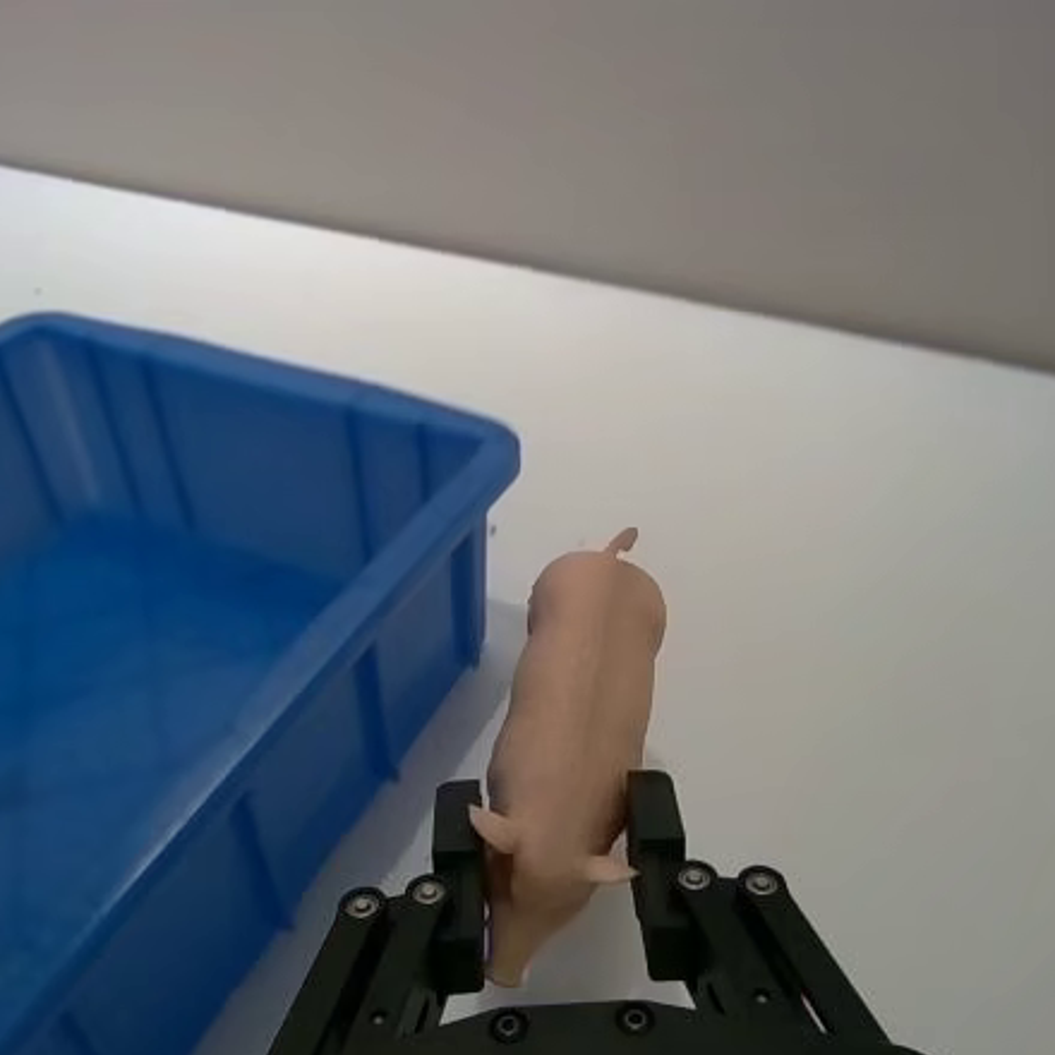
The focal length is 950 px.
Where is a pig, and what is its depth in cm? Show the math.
Position in the image: (576, 708)
Edge pixels: (529, 969), (600, 551)
Span in pixels = sqrt((600 - 529)^2 + (969 - 551)^2) = 424 px
Real span: about 8.1 cm
Depth = focal length * real span / span in pixels = 950 * 8.1 / 424 = 18.1 cm
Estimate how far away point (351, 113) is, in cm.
51.7
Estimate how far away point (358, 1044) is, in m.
0.120
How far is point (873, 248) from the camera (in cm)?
44.7
